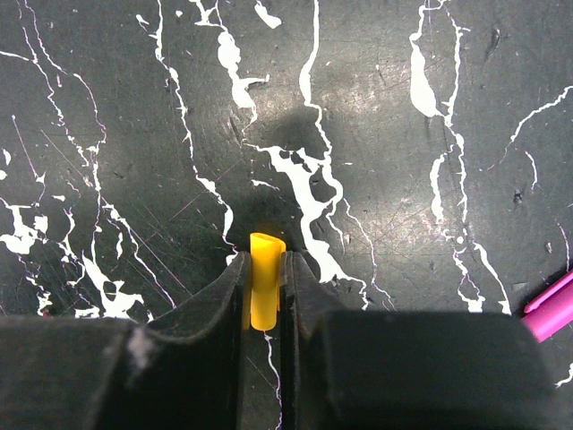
Question: Point (x=131, y=313) and the yellow pen cap @ (x=264, y=296): distance?
Answer: 0.065 metres or so.

Question: how far point (x=115, y=311) from point (x=274, y=116)
Answer: About 0.114 metres apart.

Question: So is the yellow pen cap @ (x=264, y=296) further from the camera than 0.09 metres, would you say?
Answer: Yes.

Question: Given point (x=298, y=291) and point (x=169, y=178), return the one closer to the camera.
Answer: Point (x=298, y=291) is nearer.

